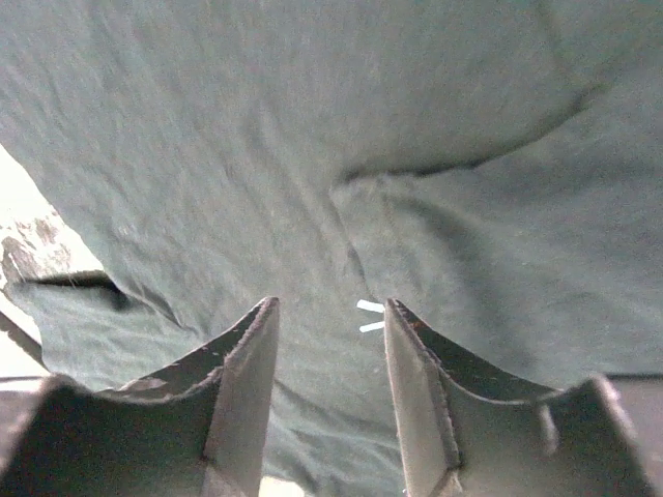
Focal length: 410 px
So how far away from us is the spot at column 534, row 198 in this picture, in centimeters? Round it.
16 cm.

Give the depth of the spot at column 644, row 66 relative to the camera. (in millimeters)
130 mm.

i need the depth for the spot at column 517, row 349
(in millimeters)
205 mm.

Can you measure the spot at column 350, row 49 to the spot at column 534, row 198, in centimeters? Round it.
9 cm.

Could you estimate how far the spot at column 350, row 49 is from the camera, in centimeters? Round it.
15 cm.

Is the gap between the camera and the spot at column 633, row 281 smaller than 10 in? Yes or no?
Yes.

